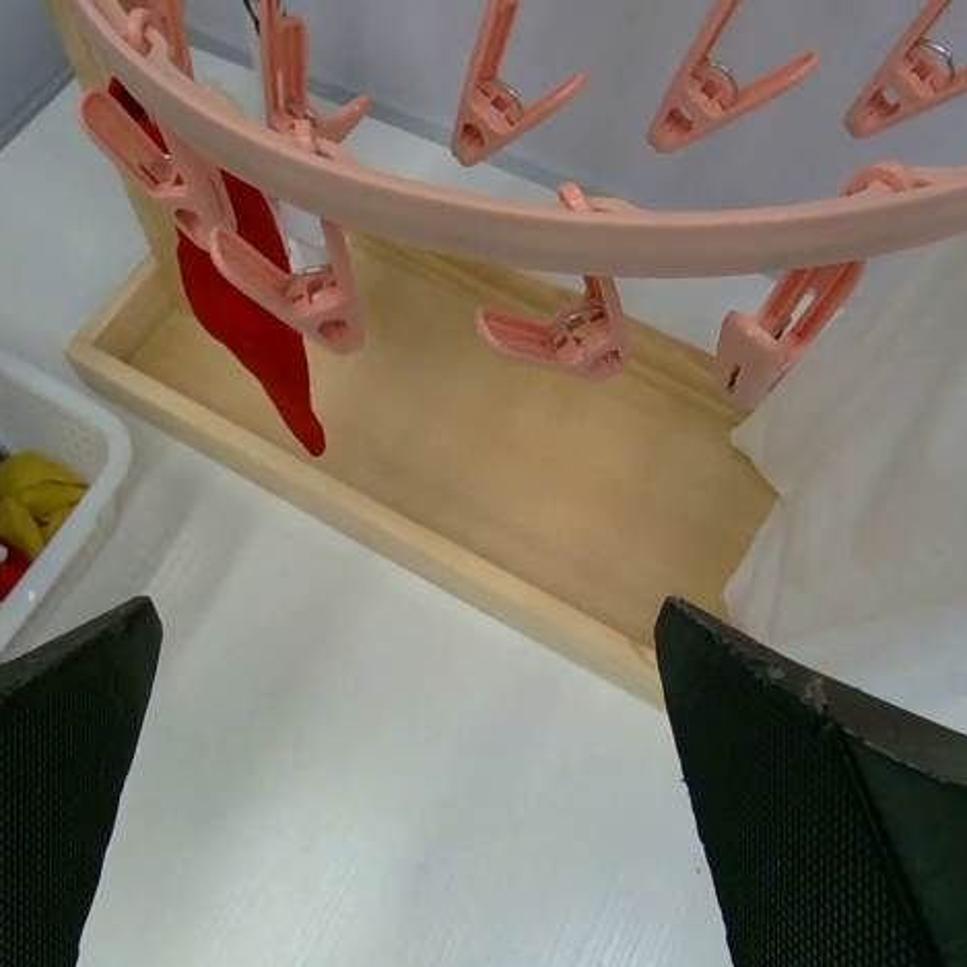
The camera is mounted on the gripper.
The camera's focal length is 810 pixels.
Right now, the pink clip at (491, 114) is 7 inches from the gripper tips.
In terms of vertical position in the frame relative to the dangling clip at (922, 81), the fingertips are further down.
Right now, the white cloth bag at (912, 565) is 12 inches from the gripper tips.
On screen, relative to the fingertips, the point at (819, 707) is lower.
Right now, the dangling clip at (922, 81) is 9 inches from the gripper tips.
